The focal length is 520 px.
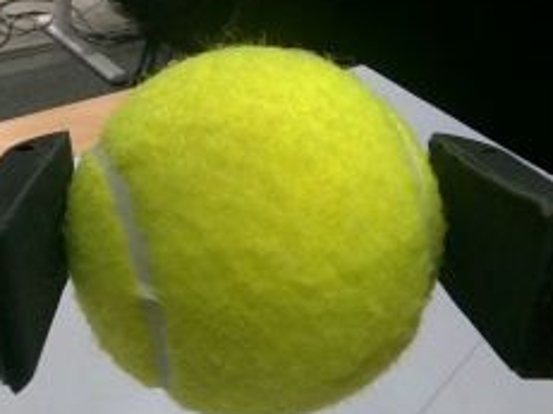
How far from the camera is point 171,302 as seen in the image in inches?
2.65

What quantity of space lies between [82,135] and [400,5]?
3.463 ft

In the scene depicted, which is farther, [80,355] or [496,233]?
[80,355]

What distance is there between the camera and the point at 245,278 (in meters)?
0.064

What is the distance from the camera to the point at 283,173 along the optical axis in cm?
6.3

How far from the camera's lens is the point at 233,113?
66mm

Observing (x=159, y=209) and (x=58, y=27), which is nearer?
(x=159, y=209)

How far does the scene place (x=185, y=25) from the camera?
1.921m

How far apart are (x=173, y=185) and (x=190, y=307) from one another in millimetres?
16

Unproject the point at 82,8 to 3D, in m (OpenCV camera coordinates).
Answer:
(-0.859, -0.880, 2.218)

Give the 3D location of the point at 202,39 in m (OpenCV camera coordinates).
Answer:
(-0.277, -0.616, 1.898)

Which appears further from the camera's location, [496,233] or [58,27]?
[58,27]

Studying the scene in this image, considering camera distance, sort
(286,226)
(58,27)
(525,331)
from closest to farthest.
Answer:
(286,226), (525,331), (58,27)

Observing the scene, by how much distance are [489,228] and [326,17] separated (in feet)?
4.986

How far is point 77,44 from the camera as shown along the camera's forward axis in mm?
1940

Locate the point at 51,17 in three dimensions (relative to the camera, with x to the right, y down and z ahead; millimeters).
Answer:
(-927, -780, 2047)

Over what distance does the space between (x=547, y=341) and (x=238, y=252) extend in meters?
0.053

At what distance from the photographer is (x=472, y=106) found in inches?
46.70

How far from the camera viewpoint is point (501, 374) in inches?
14.05

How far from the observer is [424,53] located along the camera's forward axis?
1.276m

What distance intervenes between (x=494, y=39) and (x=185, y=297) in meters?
1.192

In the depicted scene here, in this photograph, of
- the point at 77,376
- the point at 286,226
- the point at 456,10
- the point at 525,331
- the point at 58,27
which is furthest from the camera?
the point at 58,27
